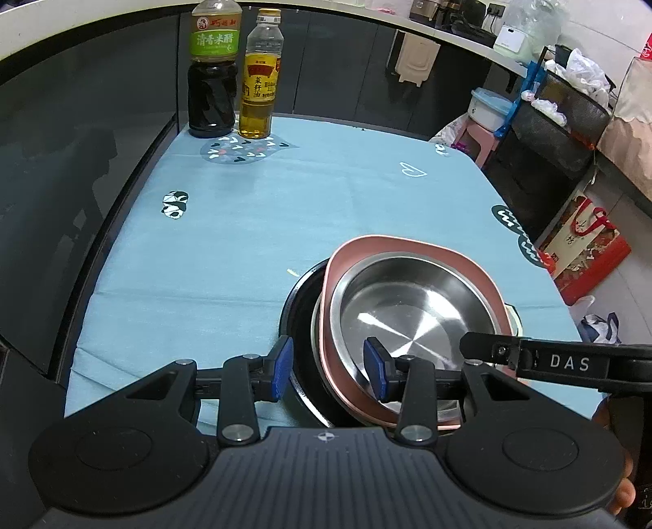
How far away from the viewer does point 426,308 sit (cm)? Around 21 centimeters.
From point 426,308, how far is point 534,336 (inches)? Around 8 inches.
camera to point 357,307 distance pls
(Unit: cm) Around 20 centimeters.
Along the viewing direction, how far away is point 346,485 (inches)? Around 2 inches.
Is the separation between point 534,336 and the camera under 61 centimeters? Yep.
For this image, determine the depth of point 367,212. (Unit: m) Around 0.39 meters.
